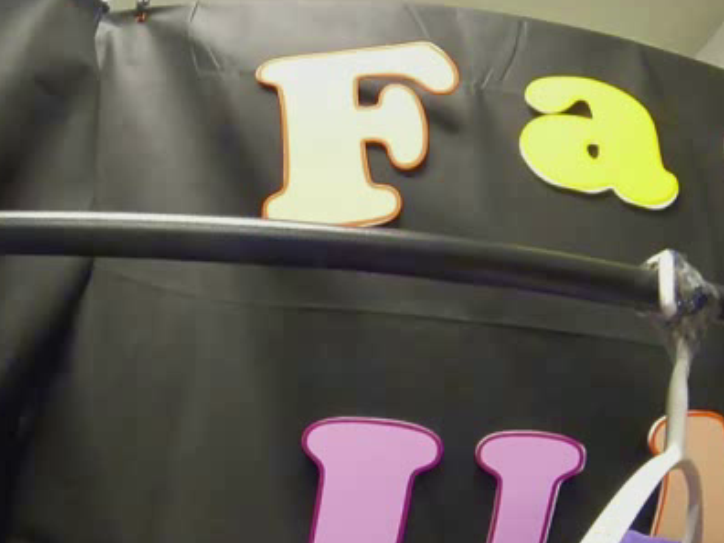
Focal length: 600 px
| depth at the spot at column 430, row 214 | 27.3 in. |
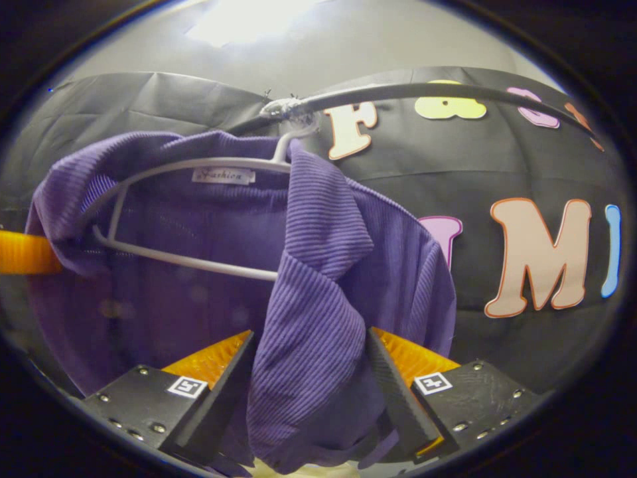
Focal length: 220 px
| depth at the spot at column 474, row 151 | 15.5 in. |
